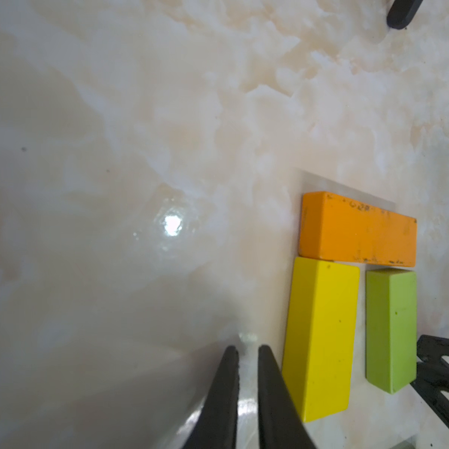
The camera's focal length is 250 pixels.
In reality, the yellow rectangular block at 316,370 is 3.2 centimeters wide.
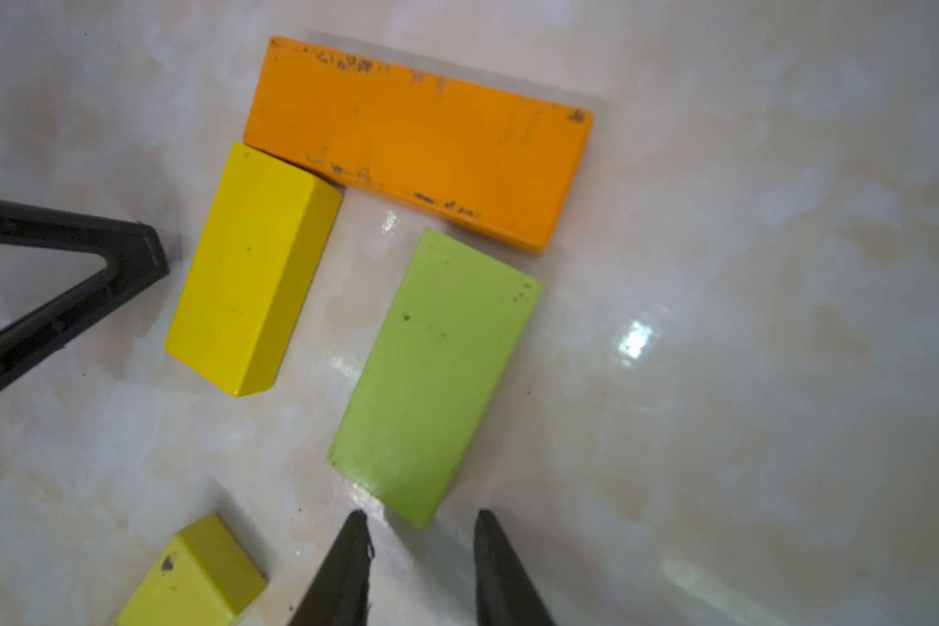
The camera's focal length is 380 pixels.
In reality, the lime green block at 463,303 is 2.9 centimeters wide.
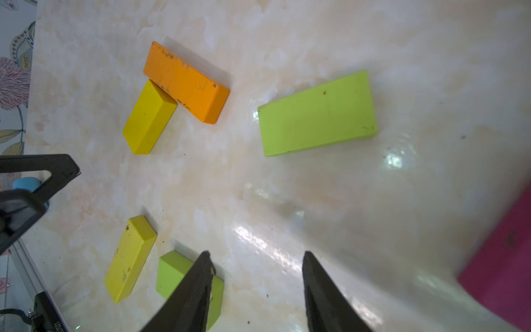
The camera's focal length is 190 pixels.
In reality, the yellow block at 139,236 is 3.2 centimeters wide.
